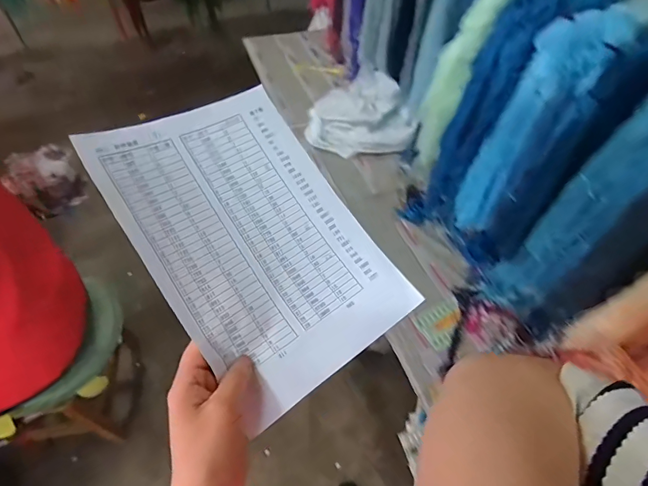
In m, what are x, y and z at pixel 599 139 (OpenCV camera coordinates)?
(0.442, -0.165, 0.642)

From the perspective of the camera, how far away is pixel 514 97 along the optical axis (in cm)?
73.1

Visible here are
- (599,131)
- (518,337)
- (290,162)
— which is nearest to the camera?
(290,162)

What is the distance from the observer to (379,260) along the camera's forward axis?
16.56 inches

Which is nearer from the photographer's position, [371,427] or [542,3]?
[542,3]

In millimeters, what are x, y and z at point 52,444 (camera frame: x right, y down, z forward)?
(-784, 580, 1155)

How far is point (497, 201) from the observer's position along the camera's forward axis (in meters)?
0.854

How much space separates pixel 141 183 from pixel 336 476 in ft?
3.857

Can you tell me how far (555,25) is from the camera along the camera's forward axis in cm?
65.3

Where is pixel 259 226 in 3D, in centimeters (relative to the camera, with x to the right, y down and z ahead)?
(-6.6, -1.7, 41.0)

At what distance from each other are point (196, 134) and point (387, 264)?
0.237 metres

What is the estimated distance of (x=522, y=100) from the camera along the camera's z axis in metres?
0.719

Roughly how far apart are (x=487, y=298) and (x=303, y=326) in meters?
0.711

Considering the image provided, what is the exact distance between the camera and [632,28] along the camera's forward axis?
0.633m

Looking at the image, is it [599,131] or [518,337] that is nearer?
[599,131]

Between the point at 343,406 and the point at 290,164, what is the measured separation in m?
1.083

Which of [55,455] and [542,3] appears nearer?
[542,3]

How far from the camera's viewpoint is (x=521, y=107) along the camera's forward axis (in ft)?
2.376

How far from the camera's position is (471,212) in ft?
3.028

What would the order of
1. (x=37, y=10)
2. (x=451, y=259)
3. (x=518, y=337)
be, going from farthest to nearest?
(x=37, y=10) → (x=451, y=259) → (x=518, y=337)

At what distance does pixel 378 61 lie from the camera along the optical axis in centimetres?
125.5

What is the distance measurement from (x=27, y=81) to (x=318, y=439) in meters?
2.300

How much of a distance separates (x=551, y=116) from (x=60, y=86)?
2.442 meters
